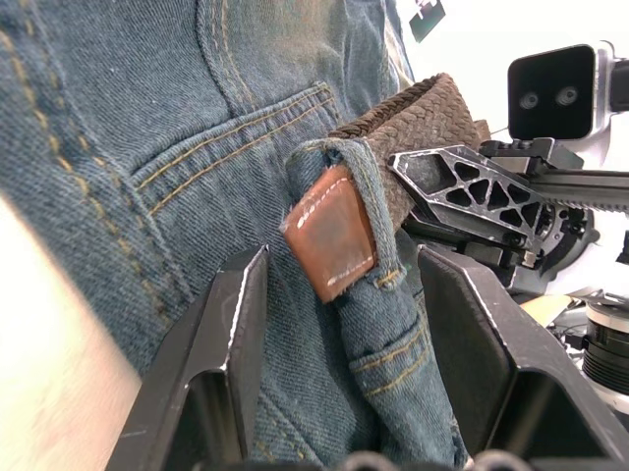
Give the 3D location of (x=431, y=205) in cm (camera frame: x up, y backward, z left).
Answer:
(0.9, -12.4, -3.8)

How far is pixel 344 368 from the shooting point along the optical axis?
118 millimetres

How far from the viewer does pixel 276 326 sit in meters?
0.10

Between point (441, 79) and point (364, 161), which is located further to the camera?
point (441, 79)

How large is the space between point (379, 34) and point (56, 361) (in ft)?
0.86

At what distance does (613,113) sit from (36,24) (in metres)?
0.20

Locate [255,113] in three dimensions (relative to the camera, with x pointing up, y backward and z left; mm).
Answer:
(38, -124, 19)

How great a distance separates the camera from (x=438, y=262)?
87 mm

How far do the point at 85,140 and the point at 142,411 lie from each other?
5.2cm

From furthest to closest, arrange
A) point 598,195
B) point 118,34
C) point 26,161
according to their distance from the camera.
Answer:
1. point 598,195
2. point 118,34
3. point 26,161

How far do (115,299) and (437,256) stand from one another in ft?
0.22

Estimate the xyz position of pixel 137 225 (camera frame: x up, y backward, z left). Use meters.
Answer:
(0.002, -0.079, 0.036)

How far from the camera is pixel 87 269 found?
0.07 meters

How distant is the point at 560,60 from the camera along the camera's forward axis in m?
0.16

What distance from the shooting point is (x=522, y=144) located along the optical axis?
15.4cm

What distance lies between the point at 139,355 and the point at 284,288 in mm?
42

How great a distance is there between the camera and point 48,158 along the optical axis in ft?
0.22

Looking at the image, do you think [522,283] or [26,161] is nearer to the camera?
[26,161]

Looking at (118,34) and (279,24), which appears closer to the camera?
(118,34)

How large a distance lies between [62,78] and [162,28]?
37mm

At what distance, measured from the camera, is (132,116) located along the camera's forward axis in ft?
0.28

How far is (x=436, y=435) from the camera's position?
119 mm

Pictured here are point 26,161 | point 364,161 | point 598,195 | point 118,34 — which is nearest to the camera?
point 26,161
